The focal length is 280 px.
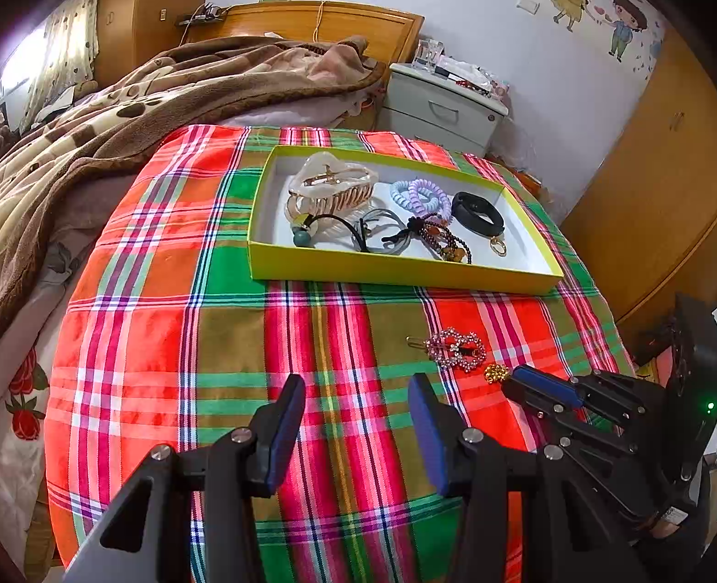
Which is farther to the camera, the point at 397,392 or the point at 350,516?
the point at 397,392

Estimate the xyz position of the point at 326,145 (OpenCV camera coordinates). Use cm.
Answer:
(-3.9, -18.2, 31.6)

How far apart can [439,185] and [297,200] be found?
0.180m

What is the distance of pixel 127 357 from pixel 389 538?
0.603ft

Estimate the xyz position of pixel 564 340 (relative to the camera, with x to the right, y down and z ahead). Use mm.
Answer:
(202, 45, 219)

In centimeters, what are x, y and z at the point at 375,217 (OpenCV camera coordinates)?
(1.5, -6.6, 24.5)

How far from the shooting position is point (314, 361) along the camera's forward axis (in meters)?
0.160

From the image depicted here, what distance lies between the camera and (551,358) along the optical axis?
20.3 cm

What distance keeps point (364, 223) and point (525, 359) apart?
0.567ft

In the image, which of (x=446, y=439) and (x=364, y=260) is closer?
(x=446, y=439)

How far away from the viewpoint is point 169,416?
4.60 inches

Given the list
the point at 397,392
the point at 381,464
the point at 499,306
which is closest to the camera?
the point at 381,464

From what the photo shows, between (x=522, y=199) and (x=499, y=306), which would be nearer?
(x=499, y=306)

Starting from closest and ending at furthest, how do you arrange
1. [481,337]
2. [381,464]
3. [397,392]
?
[381,464]
[397,392]
[481,337]

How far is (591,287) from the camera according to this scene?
0.953ft

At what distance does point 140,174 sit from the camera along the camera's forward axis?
23.8cm

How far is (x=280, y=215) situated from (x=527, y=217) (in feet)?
0.862

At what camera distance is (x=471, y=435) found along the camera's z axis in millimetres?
72

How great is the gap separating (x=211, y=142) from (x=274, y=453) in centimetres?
35.5

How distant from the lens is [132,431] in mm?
104

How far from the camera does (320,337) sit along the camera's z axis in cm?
17.1

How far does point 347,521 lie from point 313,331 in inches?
4.47

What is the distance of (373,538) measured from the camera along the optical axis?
0.341 feet
